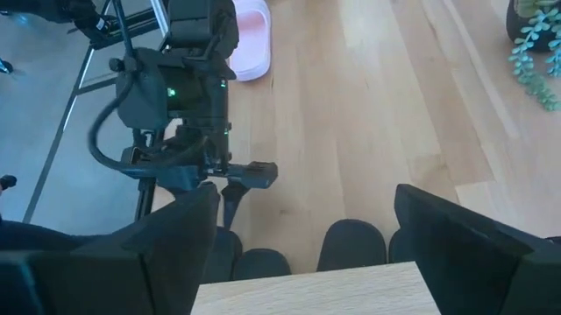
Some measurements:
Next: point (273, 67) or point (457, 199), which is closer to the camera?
point (457, 199)
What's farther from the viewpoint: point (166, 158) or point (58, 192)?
point (58, 192)
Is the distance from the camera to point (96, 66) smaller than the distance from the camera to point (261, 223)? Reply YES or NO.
NO
